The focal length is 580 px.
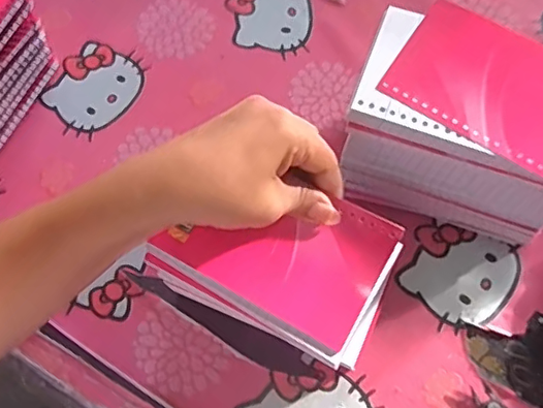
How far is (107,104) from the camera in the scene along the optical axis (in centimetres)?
46.6

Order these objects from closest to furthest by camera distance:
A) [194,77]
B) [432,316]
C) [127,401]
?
[127,401]
[432,316]
[194,77]

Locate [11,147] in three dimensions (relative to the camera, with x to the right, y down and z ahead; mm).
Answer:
(-211, -46, 443)

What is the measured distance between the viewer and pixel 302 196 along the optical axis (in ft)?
1.107

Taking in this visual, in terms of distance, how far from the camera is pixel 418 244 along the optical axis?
43.8 cm

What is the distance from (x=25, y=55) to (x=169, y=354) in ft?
0.811

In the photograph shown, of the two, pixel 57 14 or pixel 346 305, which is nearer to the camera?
pixel 346 305

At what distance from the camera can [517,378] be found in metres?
0.410

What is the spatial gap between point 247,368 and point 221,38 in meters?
0.276

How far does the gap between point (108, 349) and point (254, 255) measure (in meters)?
0.133

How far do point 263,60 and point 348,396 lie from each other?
0.274 metres

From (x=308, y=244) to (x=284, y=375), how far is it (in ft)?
0.345

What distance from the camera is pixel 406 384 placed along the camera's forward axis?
0.403 m

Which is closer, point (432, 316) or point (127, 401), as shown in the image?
point (127, 401)

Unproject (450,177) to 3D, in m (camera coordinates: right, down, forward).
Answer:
(0.108, -0.016, 0.373)

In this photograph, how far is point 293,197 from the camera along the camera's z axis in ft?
1.088

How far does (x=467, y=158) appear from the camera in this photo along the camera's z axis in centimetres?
35.2

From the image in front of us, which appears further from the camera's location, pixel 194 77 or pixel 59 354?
pixel 194 77

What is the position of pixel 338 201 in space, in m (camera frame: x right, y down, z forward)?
(0.038, -0.001, 0.352)

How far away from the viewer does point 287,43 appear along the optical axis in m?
0.498

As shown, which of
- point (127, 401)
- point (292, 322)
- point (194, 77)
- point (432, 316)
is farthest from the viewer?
point (194, 77)

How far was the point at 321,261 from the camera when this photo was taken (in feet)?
1.137

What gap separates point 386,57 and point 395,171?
74mm
